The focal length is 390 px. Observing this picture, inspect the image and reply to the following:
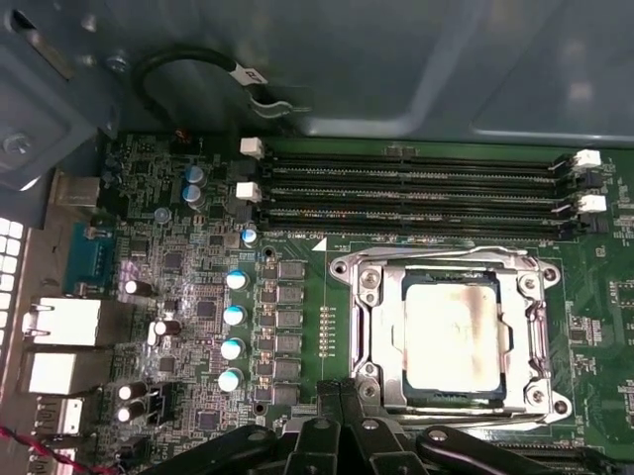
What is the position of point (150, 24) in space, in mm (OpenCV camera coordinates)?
(-52, -69, 123)

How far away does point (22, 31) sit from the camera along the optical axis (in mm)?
101

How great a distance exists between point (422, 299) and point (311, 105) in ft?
0.314

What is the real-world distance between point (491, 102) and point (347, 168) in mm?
66

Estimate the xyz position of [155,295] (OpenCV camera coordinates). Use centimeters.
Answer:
(-7.0, 2.4, 17.3)

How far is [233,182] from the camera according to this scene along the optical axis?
0.601 feet

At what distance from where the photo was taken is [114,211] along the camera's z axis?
0.170 m

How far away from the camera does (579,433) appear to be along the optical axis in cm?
16.2

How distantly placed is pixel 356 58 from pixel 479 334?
119 millimetres

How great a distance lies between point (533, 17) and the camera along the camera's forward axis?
114mm

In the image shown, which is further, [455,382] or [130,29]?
[455,382]

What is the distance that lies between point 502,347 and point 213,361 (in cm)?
12.2

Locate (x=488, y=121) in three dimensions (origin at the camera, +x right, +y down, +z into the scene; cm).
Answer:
(7.7, -5.3, 17.2)

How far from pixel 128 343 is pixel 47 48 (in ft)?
0.376

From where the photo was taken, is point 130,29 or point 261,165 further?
point 261,165

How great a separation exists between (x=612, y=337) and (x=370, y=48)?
159mm

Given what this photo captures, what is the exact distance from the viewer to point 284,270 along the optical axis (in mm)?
168

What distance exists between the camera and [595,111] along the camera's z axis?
162 millimetres

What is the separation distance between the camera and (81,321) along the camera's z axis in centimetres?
14.1

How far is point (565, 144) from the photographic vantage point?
0.187m

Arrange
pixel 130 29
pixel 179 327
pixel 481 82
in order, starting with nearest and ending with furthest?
pixel 130 29 → pixel 481 82 → pixel 179 327

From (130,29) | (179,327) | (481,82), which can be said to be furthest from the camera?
(179,327)

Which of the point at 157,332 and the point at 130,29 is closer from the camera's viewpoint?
the point at 130,29
